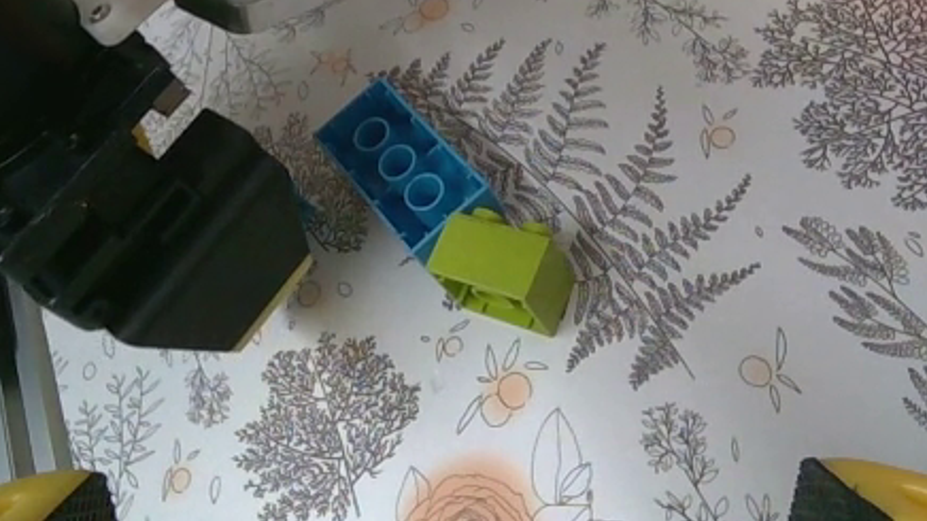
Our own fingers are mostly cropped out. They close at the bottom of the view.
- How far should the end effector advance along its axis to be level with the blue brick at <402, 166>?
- Around 7.1 inches forward.
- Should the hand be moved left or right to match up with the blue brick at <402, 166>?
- Left for the blue brick at <402, 166>.
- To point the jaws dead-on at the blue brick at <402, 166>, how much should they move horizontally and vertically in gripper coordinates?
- Shift 0.5 inches left and 1.4 inches down.
